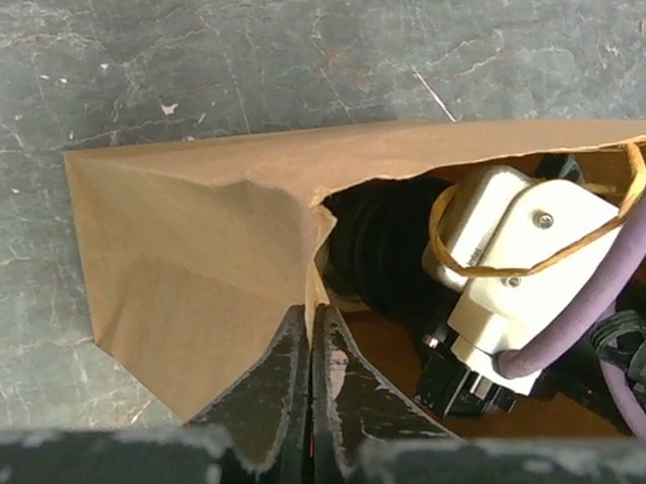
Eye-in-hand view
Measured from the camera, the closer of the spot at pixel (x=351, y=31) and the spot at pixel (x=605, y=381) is the spot at pixel (x=605, y=381).
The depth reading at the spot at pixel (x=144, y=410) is 39 centimetres.
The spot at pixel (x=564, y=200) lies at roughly 18 centimetres from the camera.
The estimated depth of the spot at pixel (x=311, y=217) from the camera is 12 centimetres.
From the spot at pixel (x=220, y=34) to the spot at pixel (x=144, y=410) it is 25 centimetres.
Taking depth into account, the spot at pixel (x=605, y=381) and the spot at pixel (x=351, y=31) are 33 centimetres apart.
